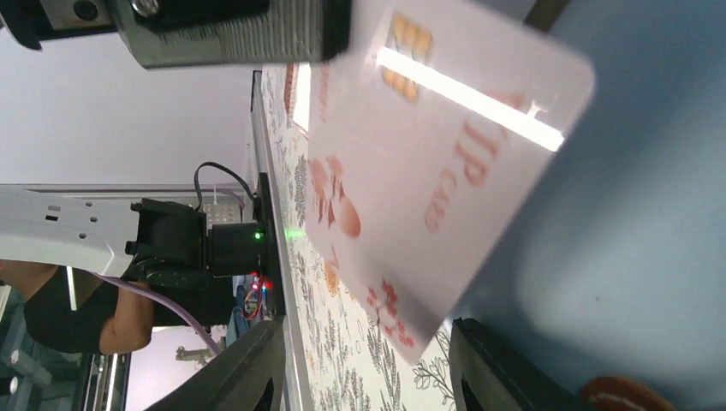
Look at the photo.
I want to know how far pixel (235, 230) is from the camera. Reply in plain English.
Answer:
It's about 424 millimetres away.
what is distance of pixel (329, 340) to the camera
Reply in plain English.
Answer:
Approximately 245 millimetres.
Can you tell how far pixel (578, 135) is from the camera? Reply in plain English.
Answer:
73 millimetres from the camera.
Depth estimate for pixel (265, 46), please. Reply in plain English.
Answer:
Approximately 73 millimetres.
Report the depth value at pixel (340, 163). Reply in plain English.
Answer:
The camera is 83 millimetres from pixel (340, 163).
Determine whether pixel (648, 240) is located at a distance greater than 110 millimetres from the camera.
Answer:
nope
Give me the depth of pixel (240, 143). Reply in plain English.
Answer:
Somewhere near 718 millimetres.
Measure pixel (265, 46) to pixel (240, 143), straight line. Reply in plain English.
Answer:
About 690 millimetres, straight-line.
